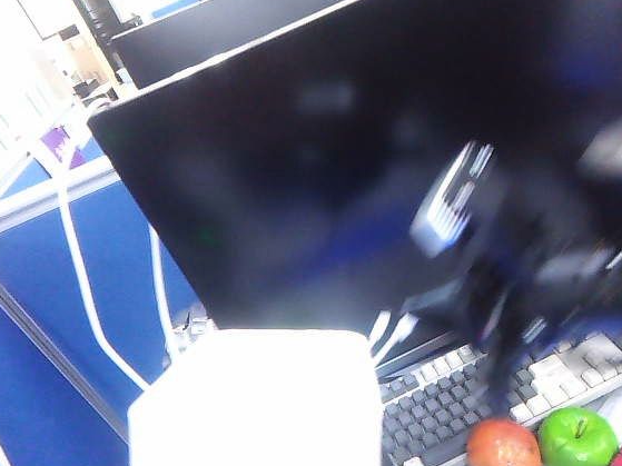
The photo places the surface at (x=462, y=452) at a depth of 58.6 cm.
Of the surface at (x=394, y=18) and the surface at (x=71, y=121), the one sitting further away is the surface at (x=71, y=121).
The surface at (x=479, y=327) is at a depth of 31.5 cm.
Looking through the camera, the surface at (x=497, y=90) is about 43.1 cm away.
